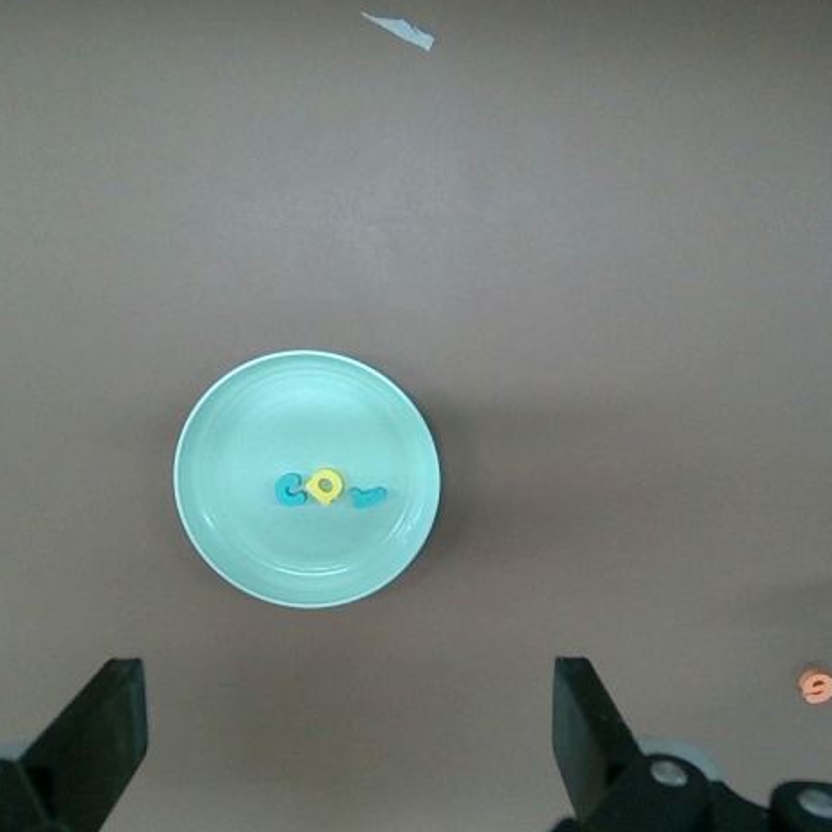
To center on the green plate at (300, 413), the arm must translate left.
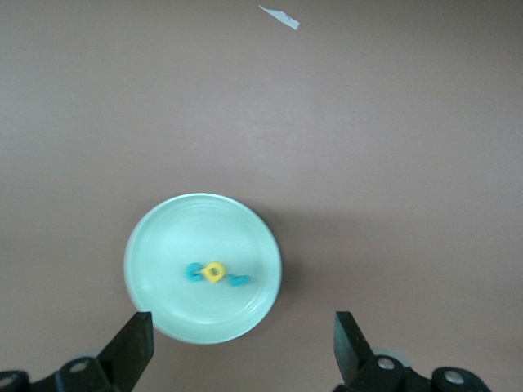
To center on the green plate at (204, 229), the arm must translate left.
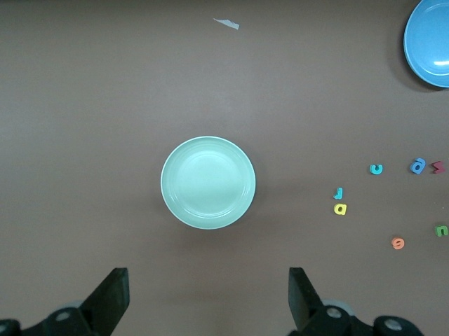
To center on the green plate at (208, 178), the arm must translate left.
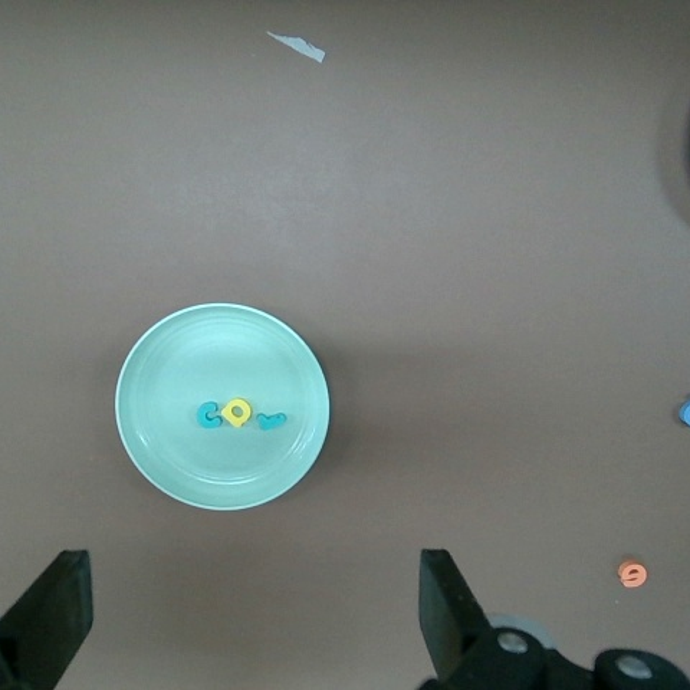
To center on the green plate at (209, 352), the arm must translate left.
